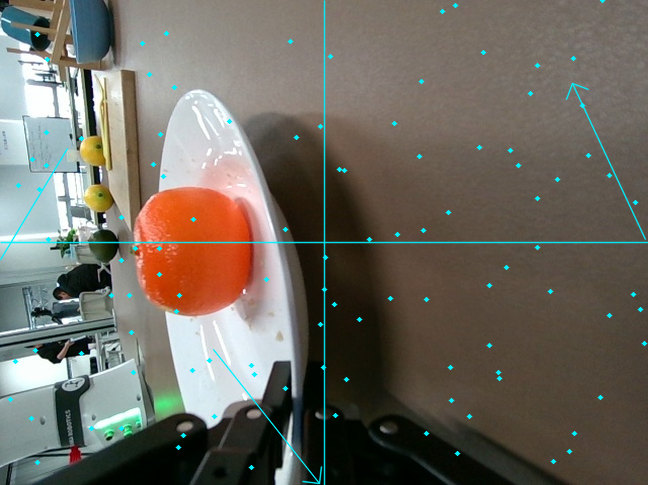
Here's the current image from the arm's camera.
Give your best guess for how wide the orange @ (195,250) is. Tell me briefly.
Roughly 61 mm.
